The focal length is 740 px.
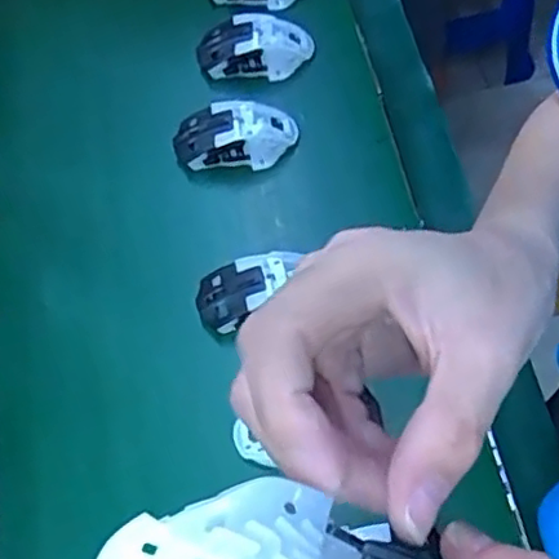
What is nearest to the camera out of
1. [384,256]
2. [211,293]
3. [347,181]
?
[384,256]

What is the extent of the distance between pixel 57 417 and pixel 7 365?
0.067 meters

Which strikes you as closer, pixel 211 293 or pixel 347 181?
pixel 211 293

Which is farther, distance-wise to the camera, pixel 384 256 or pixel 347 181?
pixel 347 181

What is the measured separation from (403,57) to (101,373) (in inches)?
17.30

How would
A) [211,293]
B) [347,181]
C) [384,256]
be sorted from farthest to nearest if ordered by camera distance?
[347,181]
[211,293]
[384,256]

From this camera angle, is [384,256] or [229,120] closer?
[384,256]

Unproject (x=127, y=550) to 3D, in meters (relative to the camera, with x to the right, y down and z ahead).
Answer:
(-0.036, 0.065, 0.172)

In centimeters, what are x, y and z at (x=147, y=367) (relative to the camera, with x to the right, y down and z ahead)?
(-13.1, 9.0, 74.6)

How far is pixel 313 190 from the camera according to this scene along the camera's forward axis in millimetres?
717

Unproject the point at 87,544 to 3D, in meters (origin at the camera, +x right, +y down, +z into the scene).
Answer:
(-0.185, 0.254, 0.694)

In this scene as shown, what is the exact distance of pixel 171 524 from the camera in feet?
0.562

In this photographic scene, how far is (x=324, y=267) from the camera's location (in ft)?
0.633

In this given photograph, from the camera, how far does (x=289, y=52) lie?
2.559ft

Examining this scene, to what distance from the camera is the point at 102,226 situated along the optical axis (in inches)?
29.94

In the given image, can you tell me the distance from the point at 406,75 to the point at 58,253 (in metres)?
0.382

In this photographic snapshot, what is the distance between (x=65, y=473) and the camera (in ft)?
2.338

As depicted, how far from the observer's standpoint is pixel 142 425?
0.739m

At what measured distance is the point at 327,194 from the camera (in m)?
0.716

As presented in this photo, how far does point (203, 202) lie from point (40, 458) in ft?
0.977

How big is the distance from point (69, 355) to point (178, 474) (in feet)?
0.519

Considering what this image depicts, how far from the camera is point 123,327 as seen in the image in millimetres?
743

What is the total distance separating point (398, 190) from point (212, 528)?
566 millimetres
